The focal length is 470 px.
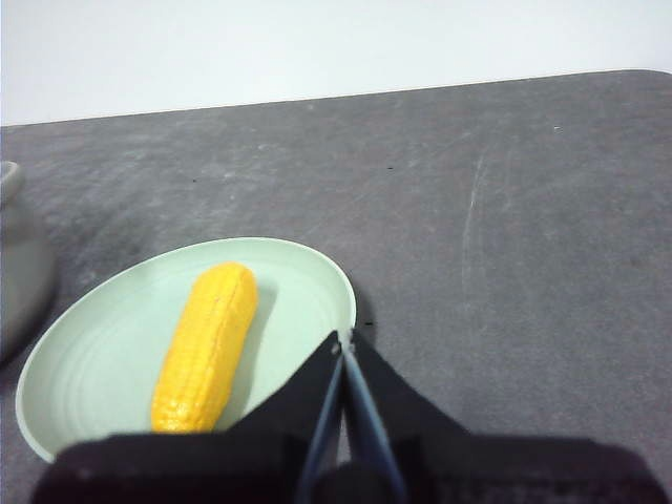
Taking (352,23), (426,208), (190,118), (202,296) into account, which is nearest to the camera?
(202,296)

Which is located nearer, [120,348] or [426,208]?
[120,348]

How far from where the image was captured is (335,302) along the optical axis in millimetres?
315

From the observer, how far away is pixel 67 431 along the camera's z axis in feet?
0.848

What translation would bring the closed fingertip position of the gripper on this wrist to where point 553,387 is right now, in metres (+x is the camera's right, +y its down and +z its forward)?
(0.113, 0.048, 0.122)

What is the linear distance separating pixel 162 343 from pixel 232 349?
0.069 m

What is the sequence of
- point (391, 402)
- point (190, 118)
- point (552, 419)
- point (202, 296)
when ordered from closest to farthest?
1. point (391, 402)
2. point (552, 419)
3. point (202, 296)
4. point (190, 118)

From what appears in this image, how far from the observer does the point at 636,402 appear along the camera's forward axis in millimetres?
241

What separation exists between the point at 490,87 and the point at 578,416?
1.908 ft

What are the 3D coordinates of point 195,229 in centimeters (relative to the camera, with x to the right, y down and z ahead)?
(-14.3, -2.0, 45.5)

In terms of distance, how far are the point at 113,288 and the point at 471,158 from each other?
1.210ft

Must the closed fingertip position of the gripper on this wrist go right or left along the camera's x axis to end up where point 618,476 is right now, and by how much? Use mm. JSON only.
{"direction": "right", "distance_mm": 31}

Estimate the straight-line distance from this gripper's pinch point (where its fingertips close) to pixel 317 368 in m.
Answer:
0.031

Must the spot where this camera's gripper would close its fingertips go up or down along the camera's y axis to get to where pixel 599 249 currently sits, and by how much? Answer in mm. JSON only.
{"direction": "up", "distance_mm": 27}

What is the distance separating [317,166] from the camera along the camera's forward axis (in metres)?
0.543

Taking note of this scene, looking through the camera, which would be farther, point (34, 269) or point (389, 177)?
point (389, 177)

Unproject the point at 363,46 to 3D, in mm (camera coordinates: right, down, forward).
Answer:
(29, -311, 725)

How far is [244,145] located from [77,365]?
0.393m

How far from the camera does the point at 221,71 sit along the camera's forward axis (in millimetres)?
772

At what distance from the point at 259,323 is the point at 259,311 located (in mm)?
14

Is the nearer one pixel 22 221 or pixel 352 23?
pixel 22 221

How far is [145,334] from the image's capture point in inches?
12.87

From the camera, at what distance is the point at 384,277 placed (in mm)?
354

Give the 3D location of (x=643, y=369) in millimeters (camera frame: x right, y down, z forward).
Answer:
(162, 65, 258)

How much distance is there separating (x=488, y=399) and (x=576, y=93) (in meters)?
0.536

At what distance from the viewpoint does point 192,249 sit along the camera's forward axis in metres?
0.374

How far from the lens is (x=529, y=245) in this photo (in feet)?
1.198
